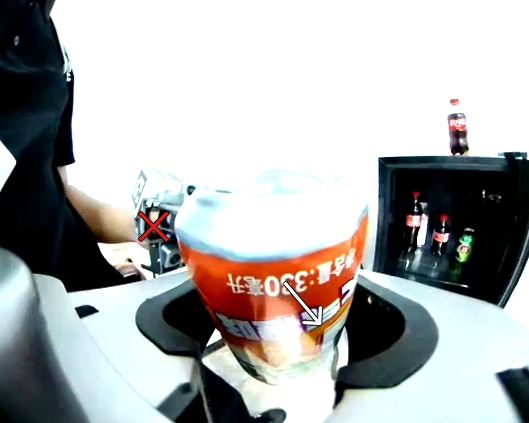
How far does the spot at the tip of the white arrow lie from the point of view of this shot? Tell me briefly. 2.7 inches or so.
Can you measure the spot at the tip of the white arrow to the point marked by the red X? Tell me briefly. Best guess: 8.6 inches.
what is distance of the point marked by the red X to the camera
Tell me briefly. Maybe 7.8 inches.
